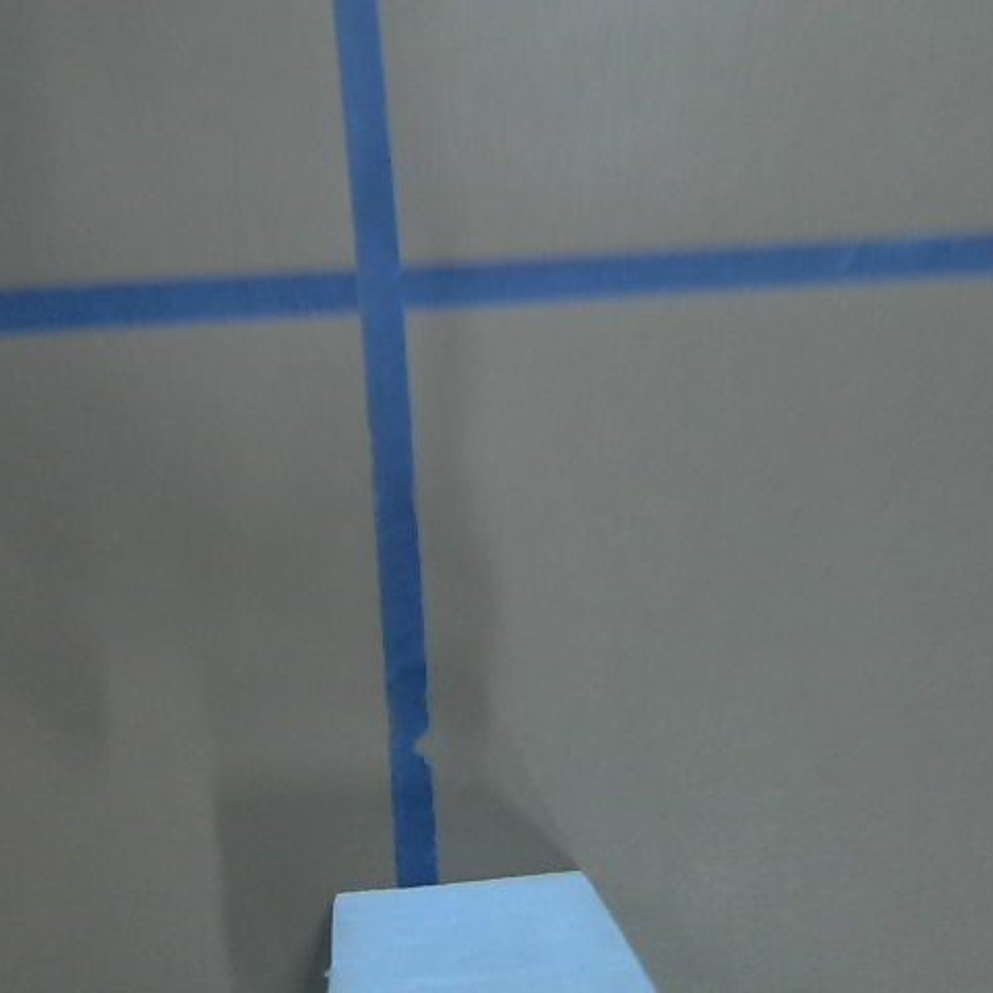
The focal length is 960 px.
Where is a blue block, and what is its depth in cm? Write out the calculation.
Pixel: (528, 931)
Edges: (334, 933), (619, 933)
Span in the image = 619 − 334 = 285 px
Actual span ≈ 5.9 cm
Depth = focal length × actual span ÷ span in the image = 960 × 5.9 ÷ 285 = 19.9 cm
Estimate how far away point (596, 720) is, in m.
0.22
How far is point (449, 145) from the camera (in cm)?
21.7
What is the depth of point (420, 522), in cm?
22.0
